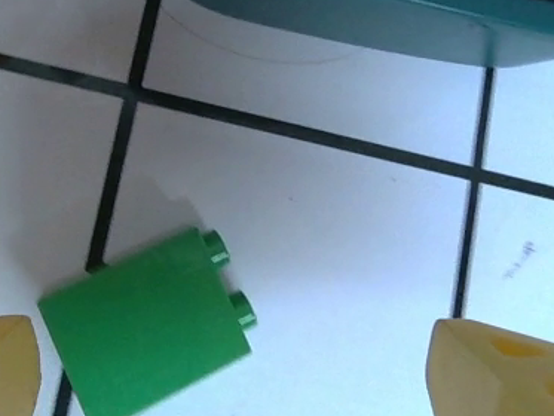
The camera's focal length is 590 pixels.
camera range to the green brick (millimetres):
129
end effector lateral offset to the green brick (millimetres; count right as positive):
-19
